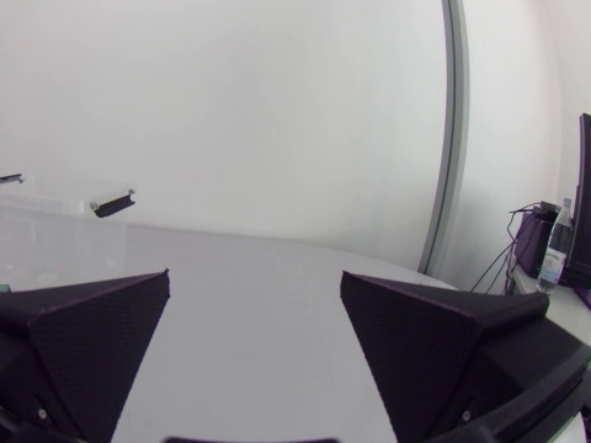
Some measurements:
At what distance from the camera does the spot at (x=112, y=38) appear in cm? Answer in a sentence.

The camera is separated from the spot at (x=112, y=38) by 56.4 centimeters.

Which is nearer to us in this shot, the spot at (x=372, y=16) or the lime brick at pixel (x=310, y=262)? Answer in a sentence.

I can't tell, because I don't see any lime brick.

